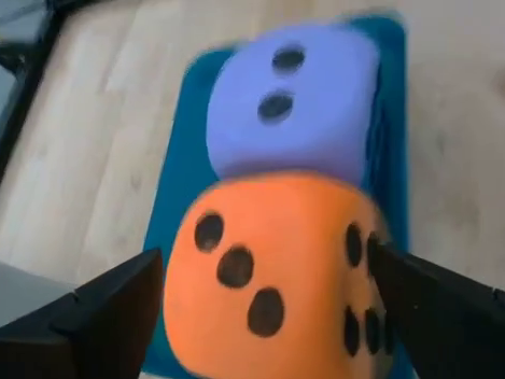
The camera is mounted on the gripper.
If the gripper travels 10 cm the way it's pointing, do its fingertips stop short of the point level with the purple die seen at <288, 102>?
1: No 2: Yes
1
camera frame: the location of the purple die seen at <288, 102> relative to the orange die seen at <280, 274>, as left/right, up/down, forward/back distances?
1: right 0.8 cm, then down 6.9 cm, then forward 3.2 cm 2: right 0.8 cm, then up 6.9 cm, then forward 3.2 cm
2
